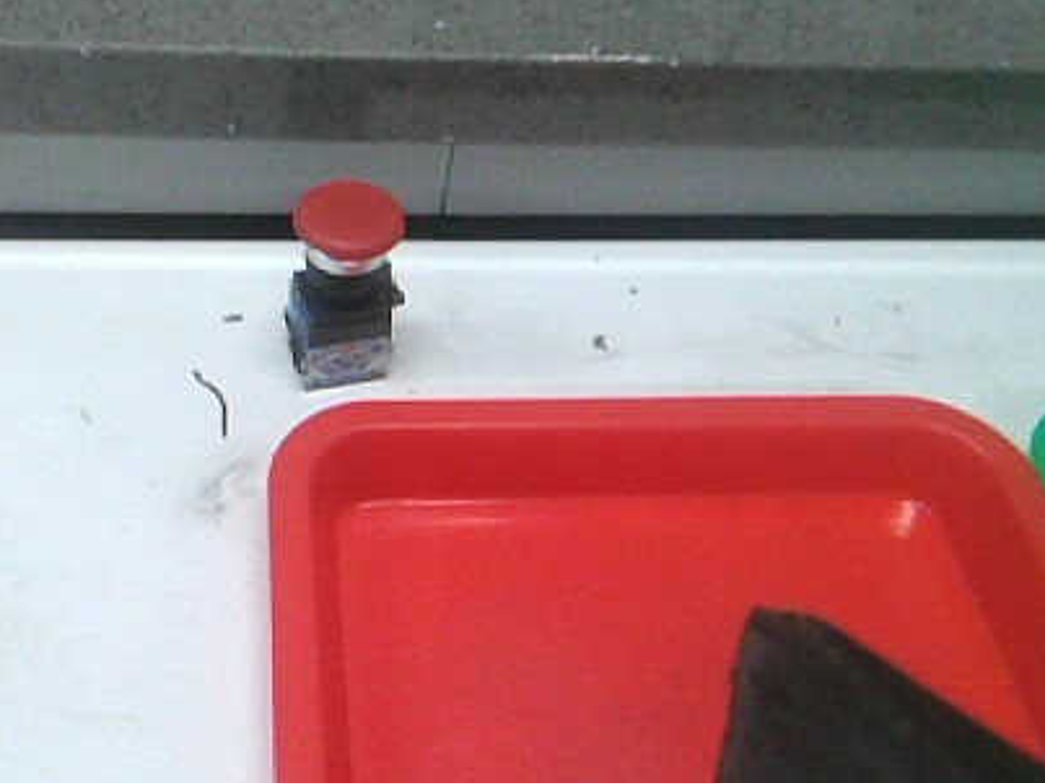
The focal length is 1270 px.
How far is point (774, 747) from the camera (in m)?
0.10
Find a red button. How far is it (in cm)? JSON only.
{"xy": [353, 221], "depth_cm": 43.2}
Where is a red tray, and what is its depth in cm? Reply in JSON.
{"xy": [519, 584], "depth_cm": 42.4}
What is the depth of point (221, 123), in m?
0.48
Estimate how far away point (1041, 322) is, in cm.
52.9
